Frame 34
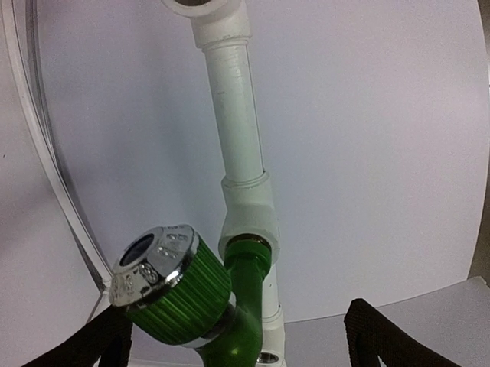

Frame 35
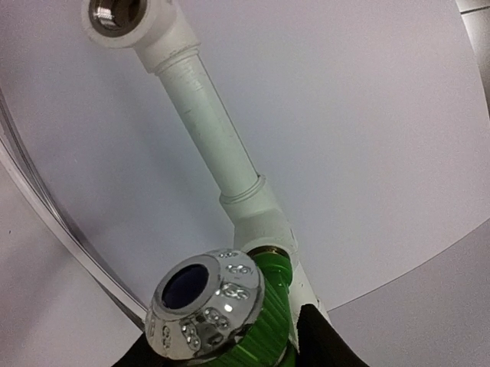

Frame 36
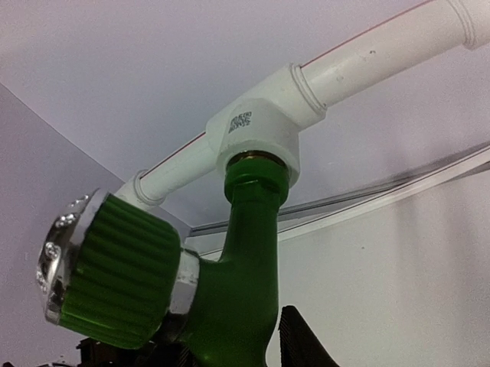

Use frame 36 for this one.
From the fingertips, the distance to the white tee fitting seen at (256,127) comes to 77 mm.
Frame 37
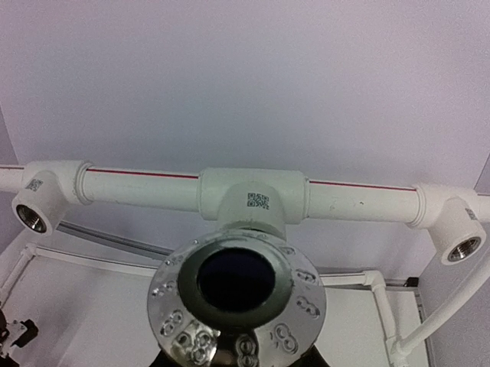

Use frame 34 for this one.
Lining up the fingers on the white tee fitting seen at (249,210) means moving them 4 mm to the right and 3 mm up.
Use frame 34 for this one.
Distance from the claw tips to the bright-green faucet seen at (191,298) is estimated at 30 mm.
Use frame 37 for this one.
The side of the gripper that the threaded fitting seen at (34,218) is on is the left.
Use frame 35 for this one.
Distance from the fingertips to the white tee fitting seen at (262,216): 68 mm.
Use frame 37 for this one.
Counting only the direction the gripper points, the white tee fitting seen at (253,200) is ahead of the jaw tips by 56 mm.
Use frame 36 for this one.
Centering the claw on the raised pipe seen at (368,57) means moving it 53 mm to the right and 94 mm up.
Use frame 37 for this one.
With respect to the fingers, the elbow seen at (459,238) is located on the right.
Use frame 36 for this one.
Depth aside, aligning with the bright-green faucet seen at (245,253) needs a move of 0 mm to the left and 29 mm up.
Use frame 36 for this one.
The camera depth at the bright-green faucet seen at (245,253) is 85 mm.
